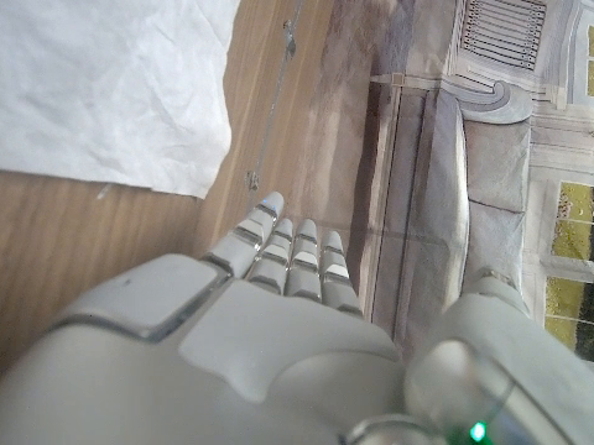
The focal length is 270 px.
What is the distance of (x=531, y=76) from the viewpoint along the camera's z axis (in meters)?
0.569

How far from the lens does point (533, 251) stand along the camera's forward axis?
537mm

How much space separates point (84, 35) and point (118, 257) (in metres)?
0.084

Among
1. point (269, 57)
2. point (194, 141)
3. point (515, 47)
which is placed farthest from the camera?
point (515, 47)

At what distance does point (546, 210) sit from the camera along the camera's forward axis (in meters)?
0.534

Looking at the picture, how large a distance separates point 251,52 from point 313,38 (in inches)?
12.43

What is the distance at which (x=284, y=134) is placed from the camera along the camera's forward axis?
425mm

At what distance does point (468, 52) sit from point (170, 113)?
0.668m

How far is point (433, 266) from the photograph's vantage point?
52.9cm

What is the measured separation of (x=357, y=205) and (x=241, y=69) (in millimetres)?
390

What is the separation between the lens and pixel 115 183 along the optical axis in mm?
131

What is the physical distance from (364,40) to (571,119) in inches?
19.11

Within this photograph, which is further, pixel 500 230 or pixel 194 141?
pixel 500 230

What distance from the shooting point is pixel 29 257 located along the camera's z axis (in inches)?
4.01

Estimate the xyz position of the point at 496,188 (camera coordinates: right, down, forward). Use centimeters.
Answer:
(43.3, -6.8, 55.1)

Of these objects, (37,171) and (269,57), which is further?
(269,57)

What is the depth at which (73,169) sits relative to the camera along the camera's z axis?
4.28 inches

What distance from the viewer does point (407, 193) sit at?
54.9cm

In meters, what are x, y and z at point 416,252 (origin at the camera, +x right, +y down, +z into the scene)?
(0.247, 0.058, 0.539)

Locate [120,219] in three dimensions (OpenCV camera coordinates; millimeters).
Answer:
(-80, -1, 138)

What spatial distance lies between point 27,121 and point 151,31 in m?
0.064

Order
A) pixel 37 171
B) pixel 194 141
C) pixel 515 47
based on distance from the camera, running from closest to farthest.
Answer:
pixel 37 171 < pixel 194 141 < pixel 515 47

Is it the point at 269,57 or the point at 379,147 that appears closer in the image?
the point at 269,57
